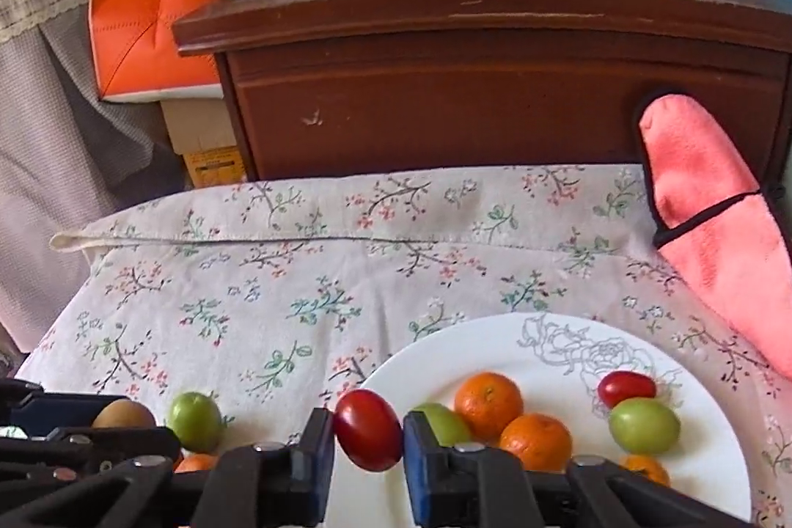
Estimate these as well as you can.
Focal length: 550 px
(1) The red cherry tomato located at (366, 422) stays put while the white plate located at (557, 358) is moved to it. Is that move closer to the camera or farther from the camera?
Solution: closer
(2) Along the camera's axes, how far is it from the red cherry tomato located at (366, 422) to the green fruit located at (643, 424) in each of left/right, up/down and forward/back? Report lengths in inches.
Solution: right 5.2, then down 1.2, then forward 3.9
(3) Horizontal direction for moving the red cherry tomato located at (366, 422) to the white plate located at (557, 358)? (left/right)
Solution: right
